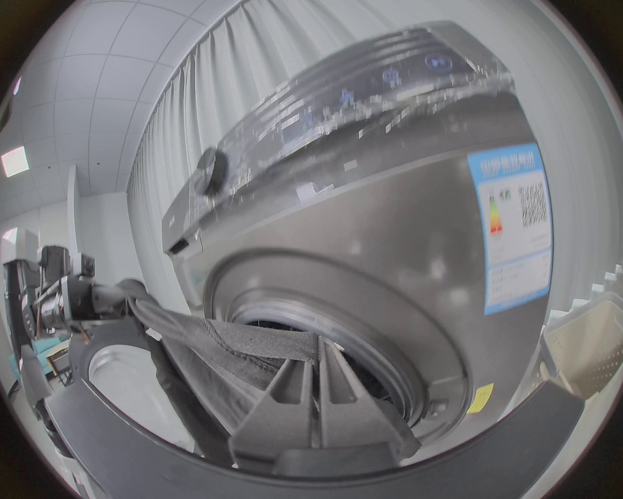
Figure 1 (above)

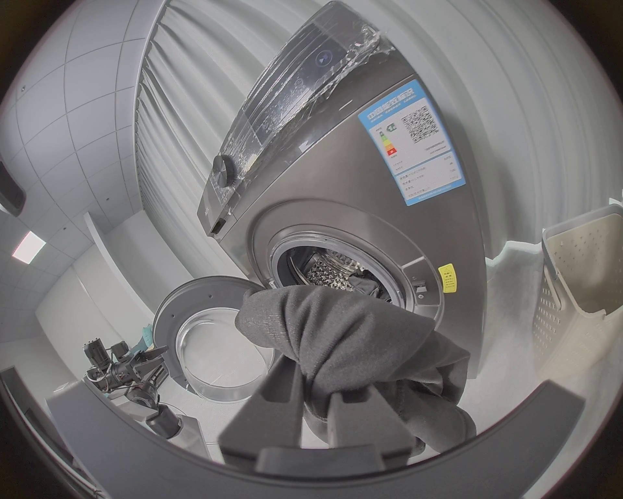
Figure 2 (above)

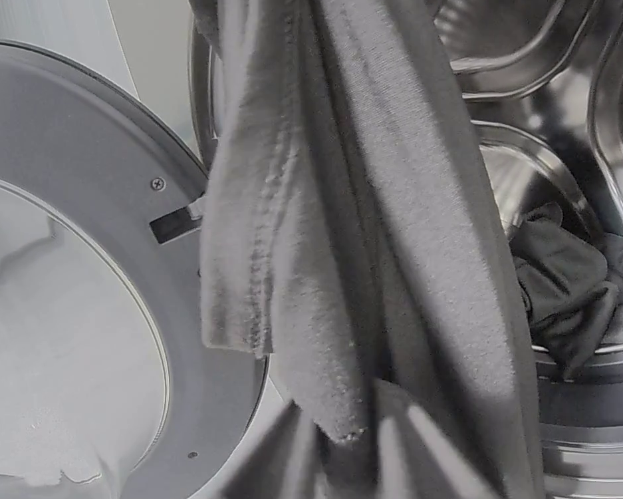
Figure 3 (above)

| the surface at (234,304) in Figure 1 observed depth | 249 mm |
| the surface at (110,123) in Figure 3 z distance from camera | 187 mm |
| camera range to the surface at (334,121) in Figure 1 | 101 mm |
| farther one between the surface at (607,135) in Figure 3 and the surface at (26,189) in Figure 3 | the surface at (607,135) in Figure 3 |
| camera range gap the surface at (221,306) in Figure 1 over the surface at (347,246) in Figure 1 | 140 mm |
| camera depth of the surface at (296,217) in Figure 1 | 143 mm |
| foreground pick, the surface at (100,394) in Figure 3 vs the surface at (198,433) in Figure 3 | the surface at (100,394) in Figure 3 |
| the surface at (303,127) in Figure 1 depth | 115 mm |
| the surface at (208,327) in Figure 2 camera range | 411 mm |
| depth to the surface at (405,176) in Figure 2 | 154 mm |
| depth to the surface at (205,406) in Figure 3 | 273 mm |
